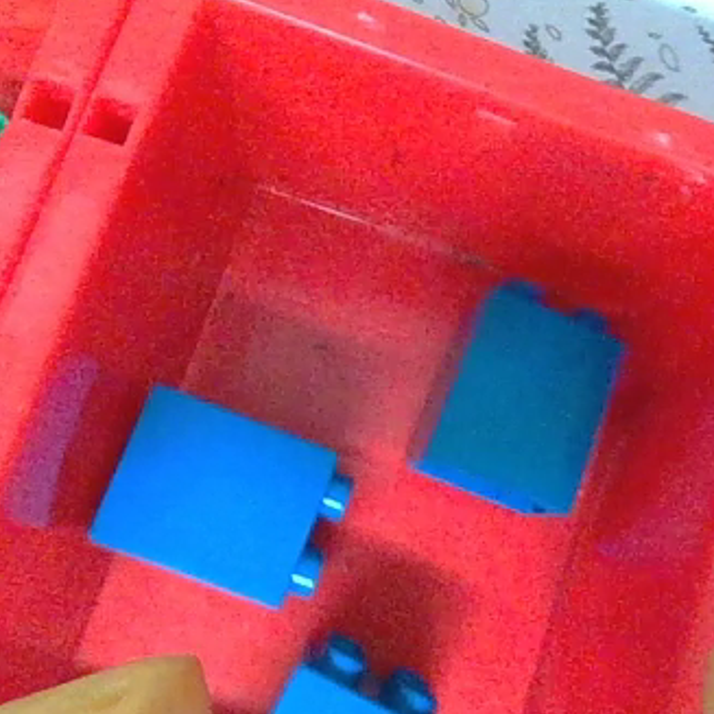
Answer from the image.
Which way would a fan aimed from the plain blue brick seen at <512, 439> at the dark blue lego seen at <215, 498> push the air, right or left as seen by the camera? Left
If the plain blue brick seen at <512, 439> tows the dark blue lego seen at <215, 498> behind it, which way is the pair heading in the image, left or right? Right
